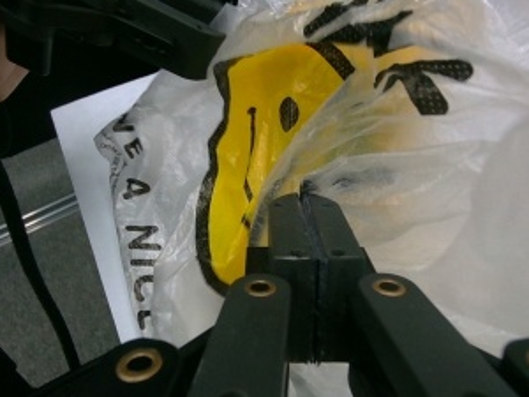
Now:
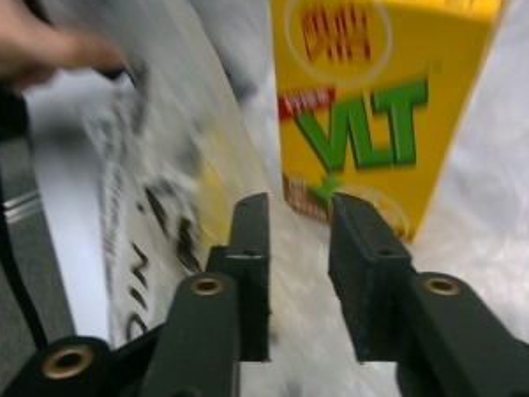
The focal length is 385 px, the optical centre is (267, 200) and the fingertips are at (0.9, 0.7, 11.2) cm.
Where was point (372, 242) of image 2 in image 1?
[328, 242]
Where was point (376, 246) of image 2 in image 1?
[331, 246]
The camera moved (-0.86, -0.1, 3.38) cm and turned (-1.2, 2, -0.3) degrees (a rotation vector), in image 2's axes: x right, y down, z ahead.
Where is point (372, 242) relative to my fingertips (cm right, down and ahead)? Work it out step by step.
Same point in image 1: (328, 242)
Lens distortion: small
Corrected for the turn = (328, 242) rotated by (1.2, -2, 0.3) degrees = (314, 234)
Parallax in x = 314 - 372 = -58 px
Pixels from centre = 314 - 267 = 47 px
Depth = (focal length × move right - pixels from centre × move ahead) / parallax = (385 × (-0.86) - 47 × 3.38) / (-58) = (-331.1 - 158.86) / (-58) = -489.96 / (-58) = 8.4 cm
Right of the camera = (x - centre x) × depth / focal length = (372 - 267) × 8.4 / 385 = 2.3 cm
Down from the camera = (y - centre y) × depth / focal length = (242 - 200) × 8.4 / 385 = 0.9 cm
From the fingertips = (right, down, depth) - fingertips = (2.3, 0.9, 8.4) - (0.9, 0.7, 11.2) = (1.4, 0.2, -2.8) cm
Would the fingertips close on that exact spot? maybe
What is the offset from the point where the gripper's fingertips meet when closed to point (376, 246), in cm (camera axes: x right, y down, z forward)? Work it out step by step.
Same point in image 1: (331, 246)
Lens distortion: small
Corrected for the turn = (331, 246) rotated by (1.2, -2, 0.3) degrees = (317, 238)
Parallax in x = 317 - 376 = -59 px
Pixels from centre = 317 - 267 = 50 px
Depth = (focal length × move right - pixels from centre × move ahead) / parallax = (385 × (-0.86) - 50 × 3.38) / (-59) = (-331.1 - 169) / (-59) = -500.1 / (-59) = 8.5 cm
Right of the camera = (x - centre x) × depth / focal length = (376 - 267) × 8.5 / 385 = 2.4 cm
Down from the camera = (y - centre y) × depth / focal length = (246 - 200) × 8.5 / 385 = 1.0 cm
From the fingertips = (right, down, depth) - fingertips = (2.4, 1.0, 8.5) - (0.9, 0.7, 11.2) = (1.5, 0.3, -2.7) cm
Would the fingertips close on that exact spot? maybe
